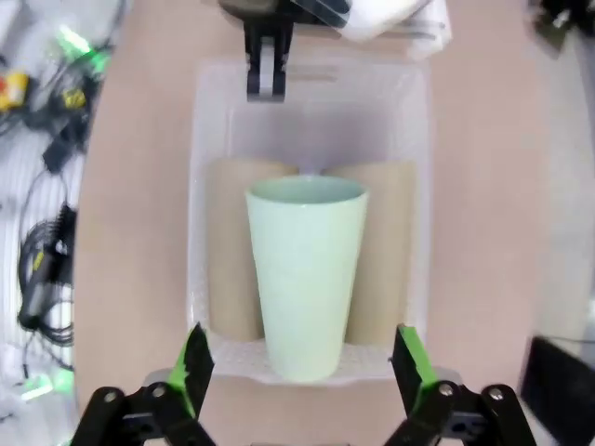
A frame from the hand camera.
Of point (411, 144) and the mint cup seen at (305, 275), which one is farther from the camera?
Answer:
point (411, 144)
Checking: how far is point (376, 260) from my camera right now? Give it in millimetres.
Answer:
274 mm
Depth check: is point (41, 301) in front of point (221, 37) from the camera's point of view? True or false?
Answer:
false
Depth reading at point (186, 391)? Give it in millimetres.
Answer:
102 mm
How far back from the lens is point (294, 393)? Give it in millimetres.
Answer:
356 mm
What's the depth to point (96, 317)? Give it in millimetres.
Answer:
371 mm
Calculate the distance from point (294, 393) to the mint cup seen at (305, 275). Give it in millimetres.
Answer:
206 mm
